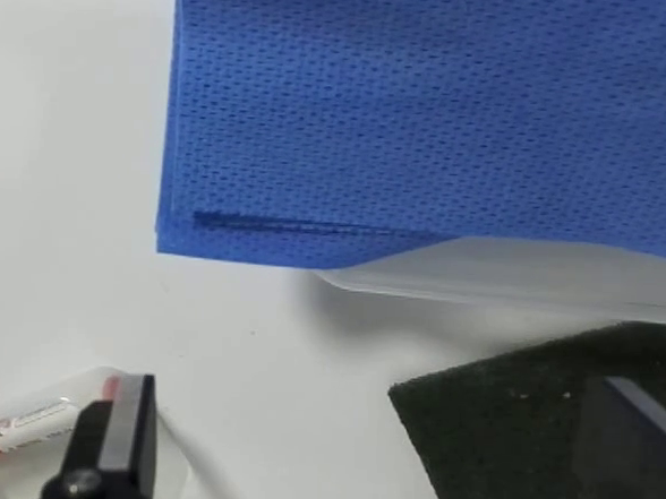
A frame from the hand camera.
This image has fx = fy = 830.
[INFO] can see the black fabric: Yes
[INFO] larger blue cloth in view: Yes
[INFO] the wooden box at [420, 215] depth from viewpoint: Not in this picture
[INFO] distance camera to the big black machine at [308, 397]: Not visible
